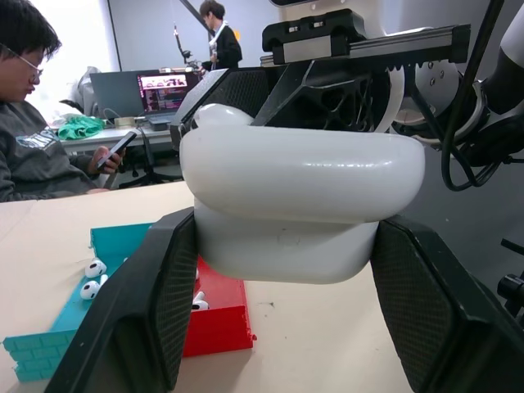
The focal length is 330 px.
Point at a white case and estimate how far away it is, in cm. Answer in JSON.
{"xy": [298, 201], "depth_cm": 7.0}
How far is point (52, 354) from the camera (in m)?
0.214
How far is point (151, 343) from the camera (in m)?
0.061
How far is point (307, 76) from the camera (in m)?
0.104
